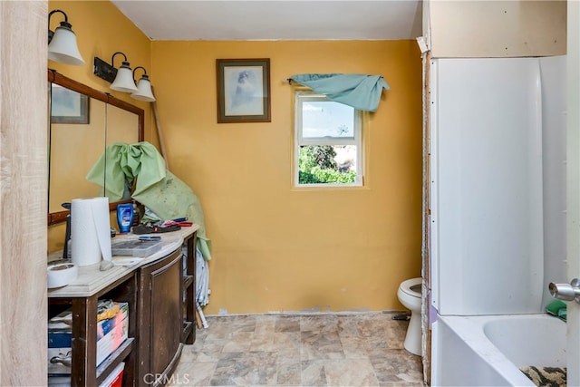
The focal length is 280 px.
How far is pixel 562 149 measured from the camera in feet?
4.91

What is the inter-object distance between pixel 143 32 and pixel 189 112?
0.67 meters

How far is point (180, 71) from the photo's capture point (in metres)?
2.32

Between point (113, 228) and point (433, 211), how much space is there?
1.95 m

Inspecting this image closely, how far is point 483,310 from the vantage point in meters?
1.51

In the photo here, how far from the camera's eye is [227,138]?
2.34 metres

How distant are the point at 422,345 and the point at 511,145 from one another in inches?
47.7

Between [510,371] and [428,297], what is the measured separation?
505 mm

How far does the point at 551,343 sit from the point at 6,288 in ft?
6.99

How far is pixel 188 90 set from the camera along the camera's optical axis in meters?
2.33

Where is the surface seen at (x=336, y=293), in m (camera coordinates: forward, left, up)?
(2.37, -0.39, -0.83)

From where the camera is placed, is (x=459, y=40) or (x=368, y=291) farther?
(x=368, y=291)

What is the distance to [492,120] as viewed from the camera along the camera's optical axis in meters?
1.51

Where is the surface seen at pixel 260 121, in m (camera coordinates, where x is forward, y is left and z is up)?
(2.32, 0.24, 0.59)

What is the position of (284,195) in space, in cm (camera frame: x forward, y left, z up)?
(235, 5, -2)

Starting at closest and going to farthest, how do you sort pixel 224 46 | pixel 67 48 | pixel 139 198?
pixel 67 48 < pixel 139 198 < pixel 224 46

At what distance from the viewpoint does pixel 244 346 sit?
1.94m

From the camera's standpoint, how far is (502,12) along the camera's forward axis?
1.51 m

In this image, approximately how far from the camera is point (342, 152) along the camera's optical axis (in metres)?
2.40

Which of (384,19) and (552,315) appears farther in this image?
(384,19)

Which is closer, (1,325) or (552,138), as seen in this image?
(1,325)

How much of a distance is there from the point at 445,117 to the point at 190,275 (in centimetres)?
186

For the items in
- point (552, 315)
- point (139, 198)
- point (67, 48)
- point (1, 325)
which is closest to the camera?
point (1, 325)
